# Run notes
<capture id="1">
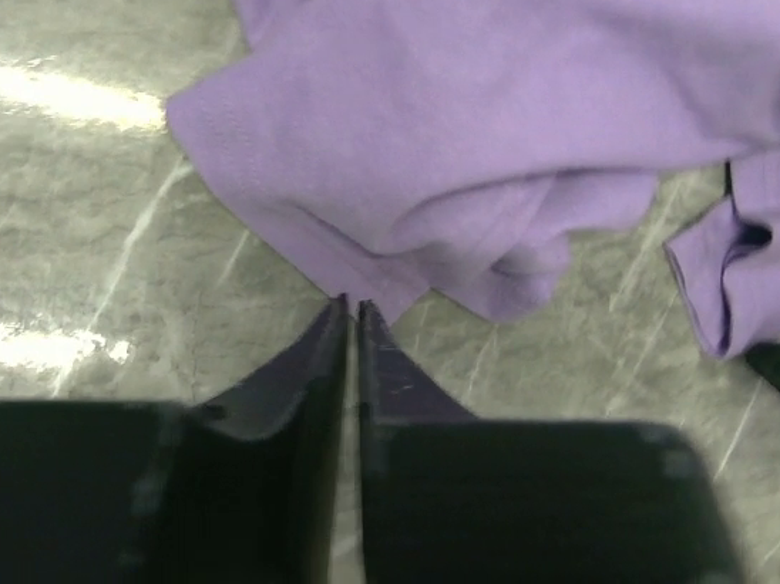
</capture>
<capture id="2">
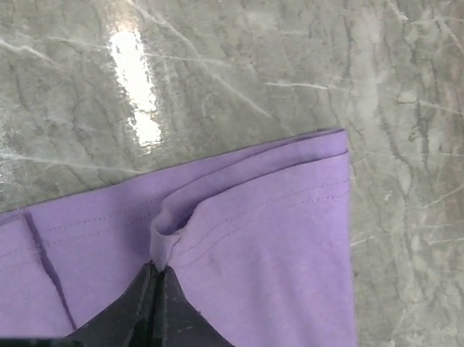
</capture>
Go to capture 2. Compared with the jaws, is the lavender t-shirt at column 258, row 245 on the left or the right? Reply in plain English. Should be right.
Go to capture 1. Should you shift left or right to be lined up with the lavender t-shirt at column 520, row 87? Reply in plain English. Right, that's it.
